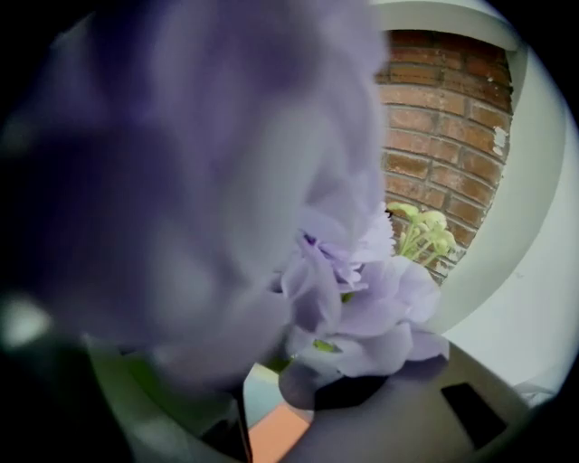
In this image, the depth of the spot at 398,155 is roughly 0.264m.
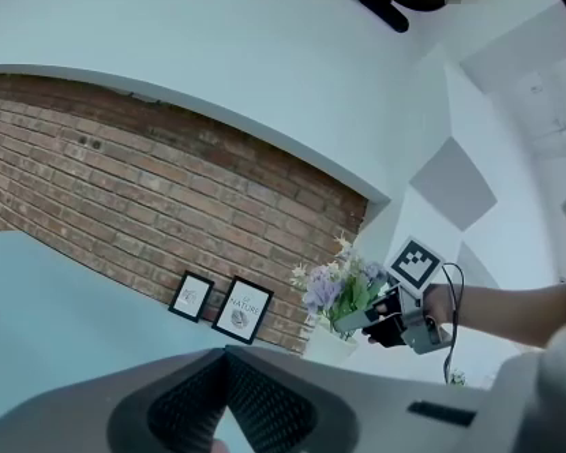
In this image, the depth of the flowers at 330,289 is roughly 0.335m.
